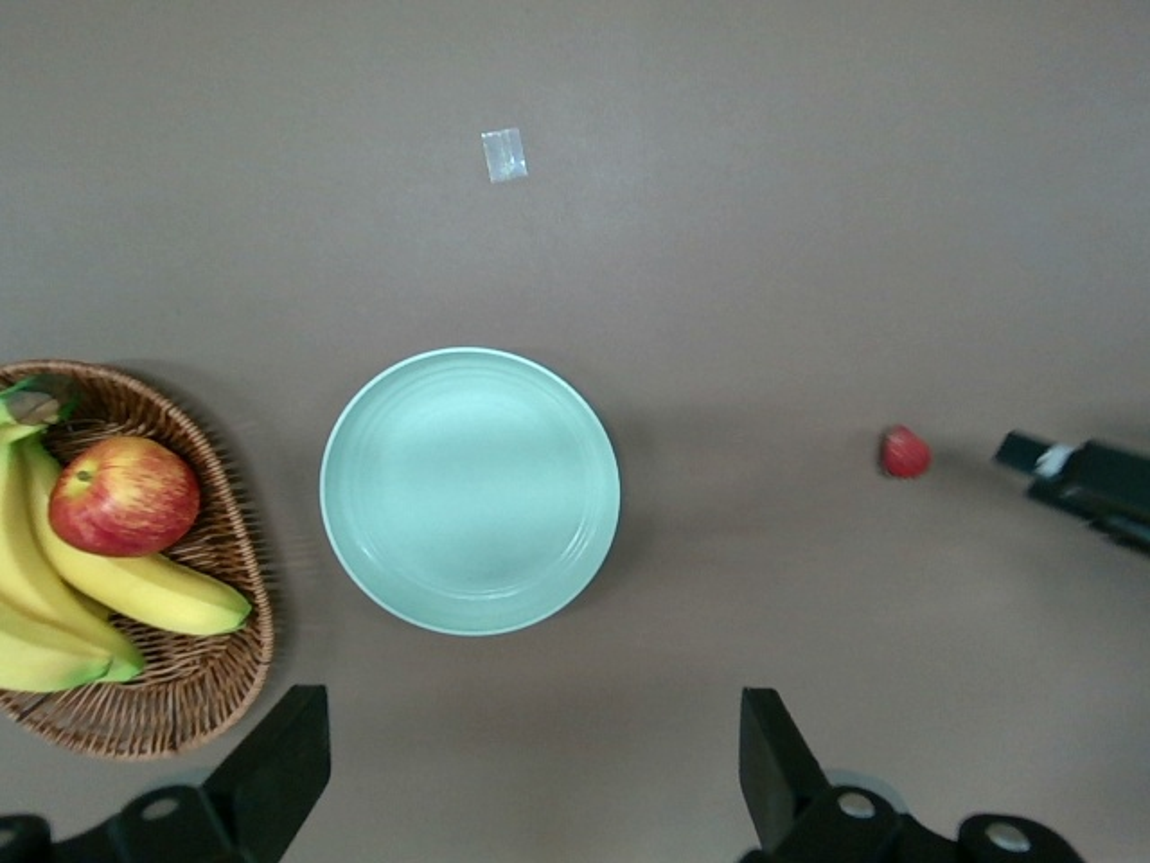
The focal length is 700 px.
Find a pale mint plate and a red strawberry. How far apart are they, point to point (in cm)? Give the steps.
Pale mint plate: pixel (469, 477), depth ≈ 48.0 cm
Red strawberry: pixel (904, 457), depth ≈ 47.2 cm
Offset across the image ≈ 29.7 cm
Depth offset = 48.0 - 47.2 = 0.8 cm
Total distance = sqrt(offset across the image^2 + depth offset^2) = sqrt(29.7^2 + 0.8^2) = 29.7 cm
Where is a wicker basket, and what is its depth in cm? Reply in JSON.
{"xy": [198, 684], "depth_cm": 49.3}
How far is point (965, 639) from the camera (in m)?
0.521
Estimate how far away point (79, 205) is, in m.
0.439
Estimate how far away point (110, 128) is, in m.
0.431
